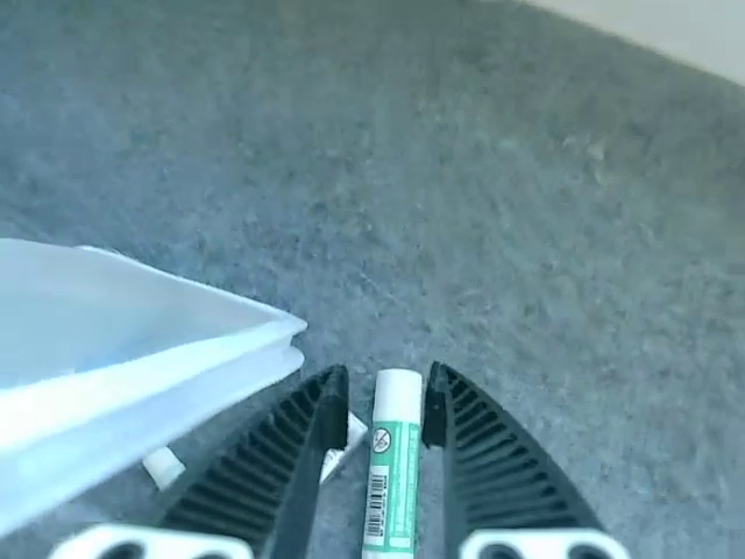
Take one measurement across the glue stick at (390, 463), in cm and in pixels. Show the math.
Actual size ≈ 2.0 cm
Edge pixels: (370, 462), (418, 465)
Size in pixels = √((418 − 370)² + (465 − 462)²) = 48 px
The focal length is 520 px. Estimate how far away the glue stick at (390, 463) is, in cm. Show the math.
Depth = focal length × actual size / size in pixels = 520 × 2.0 / 48 = 21.7 cm
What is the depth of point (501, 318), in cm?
25.3
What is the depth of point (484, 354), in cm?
24.5
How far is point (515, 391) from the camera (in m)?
0.238
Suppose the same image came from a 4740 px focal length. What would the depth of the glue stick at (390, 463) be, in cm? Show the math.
Depth = focal length × actual size / size in pixels = 4740 × 2.0 / 48 = 197.5 cm
